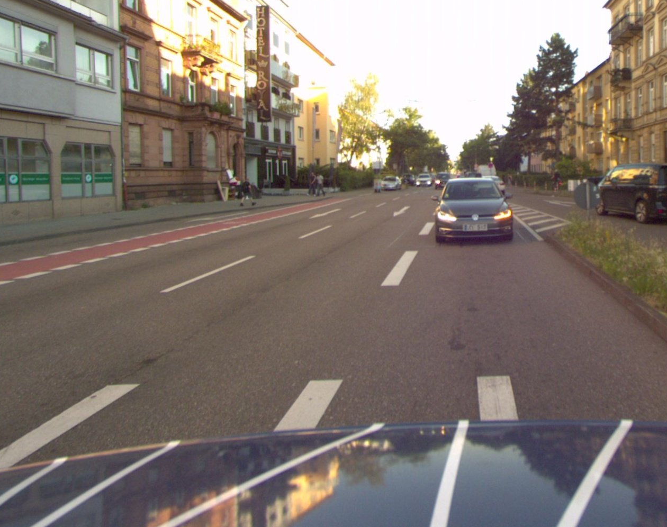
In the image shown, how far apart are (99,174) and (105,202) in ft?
4.05

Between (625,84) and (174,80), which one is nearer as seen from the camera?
(174,80)

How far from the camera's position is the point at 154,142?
27469mm

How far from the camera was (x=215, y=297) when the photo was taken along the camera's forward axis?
26.0ft

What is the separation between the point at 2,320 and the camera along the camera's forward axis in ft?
25.3

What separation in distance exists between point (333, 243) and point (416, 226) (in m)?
3.89

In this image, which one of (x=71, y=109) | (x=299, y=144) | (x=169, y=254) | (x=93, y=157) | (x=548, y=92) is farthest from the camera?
(x=299, y=144)

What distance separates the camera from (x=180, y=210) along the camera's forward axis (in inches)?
1048

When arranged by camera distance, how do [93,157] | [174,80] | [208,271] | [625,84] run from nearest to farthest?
[208,271] → [93,157] → [174,80] → [625,84]

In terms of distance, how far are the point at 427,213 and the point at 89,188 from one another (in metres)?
14.3

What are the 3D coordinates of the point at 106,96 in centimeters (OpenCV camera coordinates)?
(-955, -751, 2373)

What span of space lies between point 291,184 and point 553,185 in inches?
807

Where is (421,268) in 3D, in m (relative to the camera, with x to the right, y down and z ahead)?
(1.63, 0.11, 8.71)

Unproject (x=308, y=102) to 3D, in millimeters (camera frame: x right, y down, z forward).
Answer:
(-2323, -16724, 50667)

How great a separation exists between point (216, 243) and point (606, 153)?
39.6 meters

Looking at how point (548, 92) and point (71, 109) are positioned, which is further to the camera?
point (548, 92)

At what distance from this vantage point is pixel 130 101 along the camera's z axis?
25.4m

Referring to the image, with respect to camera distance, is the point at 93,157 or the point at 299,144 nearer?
the point at 93,157

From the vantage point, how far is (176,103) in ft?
93.9

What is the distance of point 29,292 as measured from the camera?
9434 millimetres

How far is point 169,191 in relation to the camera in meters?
28.8

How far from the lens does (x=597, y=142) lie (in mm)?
40744

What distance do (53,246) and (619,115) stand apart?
40.3 meters
